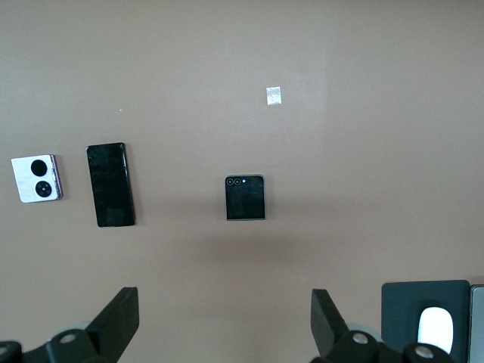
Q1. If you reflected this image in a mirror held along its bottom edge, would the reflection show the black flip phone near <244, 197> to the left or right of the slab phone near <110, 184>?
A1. right

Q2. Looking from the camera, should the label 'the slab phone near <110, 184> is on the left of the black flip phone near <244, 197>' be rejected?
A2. no

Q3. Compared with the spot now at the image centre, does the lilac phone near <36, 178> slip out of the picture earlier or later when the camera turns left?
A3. later

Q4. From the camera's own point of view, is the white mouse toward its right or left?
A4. right

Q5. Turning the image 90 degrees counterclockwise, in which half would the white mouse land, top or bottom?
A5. top

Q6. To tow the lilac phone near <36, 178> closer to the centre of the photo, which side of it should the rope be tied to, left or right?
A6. right

